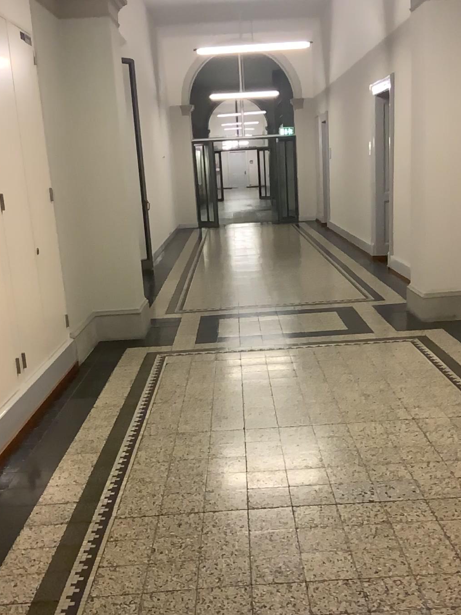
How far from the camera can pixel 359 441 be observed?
387 centimetres

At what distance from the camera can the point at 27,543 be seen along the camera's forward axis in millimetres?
3009

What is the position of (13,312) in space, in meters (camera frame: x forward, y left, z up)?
(4.46, 1.33, -0.03)

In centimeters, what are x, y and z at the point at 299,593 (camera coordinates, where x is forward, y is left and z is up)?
(253, -24, -102)

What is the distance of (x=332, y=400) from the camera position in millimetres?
4505

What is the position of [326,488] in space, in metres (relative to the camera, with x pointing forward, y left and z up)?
(3.34, -0.45, -0.85)

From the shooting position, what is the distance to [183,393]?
4.74 meters

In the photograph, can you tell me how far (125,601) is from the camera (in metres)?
2.58

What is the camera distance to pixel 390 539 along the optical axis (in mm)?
2846

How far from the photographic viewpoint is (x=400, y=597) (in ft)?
8.08

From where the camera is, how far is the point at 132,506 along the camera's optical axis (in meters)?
3.30

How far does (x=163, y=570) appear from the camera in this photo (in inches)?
108

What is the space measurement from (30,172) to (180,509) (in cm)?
279
